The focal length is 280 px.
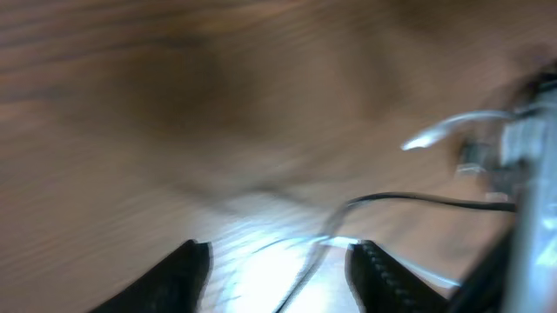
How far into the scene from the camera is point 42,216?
17.8 centimetres

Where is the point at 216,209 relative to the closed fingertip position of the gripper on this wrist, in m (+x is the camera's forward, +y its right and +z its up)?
(0.104, -0.044, -0.003)

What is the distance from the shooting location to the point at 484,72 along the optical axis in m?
0.24

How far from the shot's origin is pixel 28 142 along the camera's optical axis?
175mm

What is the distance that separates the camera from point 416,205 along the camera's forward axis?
0.755 feet

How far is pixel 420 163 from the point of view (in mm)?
229

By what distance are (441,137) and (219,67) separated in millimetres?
185

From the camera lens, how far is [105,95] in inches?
7.17

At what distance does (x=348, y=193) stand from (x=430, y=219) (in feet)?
0.25

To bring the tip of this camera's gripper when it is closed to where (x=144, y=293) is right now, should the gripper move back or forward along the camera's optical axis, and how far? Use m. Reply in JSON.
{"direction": "back", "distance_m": 0.035}

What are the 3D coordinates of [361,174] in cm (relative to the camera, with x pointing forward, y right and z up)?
(21.9, 6.3, -1.3)

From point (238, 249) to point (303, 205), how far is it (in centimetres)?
5.7

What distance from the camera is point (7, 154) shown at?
173mm

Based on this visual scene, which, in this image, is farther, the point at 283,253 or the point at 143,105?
the point at 283,253

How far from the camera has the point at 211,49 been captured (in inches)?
7.61

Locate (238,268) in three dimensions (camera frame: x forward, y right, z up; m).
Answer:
(0.204, -0.031, -0.080)

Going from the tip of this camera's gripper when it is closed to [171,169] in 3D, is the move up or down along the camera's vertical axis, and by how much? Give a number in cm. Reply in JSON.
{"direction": "up", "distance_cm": 2.5}

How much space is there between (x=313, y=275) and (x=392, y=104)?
14.6 centimetres

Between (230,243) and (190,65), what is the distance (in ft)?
0.41

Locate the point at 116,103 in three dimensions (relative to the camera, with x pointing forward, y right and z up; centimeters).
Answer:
(18.3, -10.7, 3.5)

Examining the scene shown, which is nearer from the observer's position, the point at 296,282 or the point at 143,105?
the point at 143,105

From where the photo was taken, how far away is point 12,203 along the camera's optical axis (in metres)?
0.17

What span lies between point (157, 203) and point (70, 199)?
5.3 cm

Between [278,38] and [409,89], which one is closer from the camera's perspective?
[278,38]

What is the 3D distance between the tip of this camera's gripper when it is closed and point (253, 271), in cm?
12.3
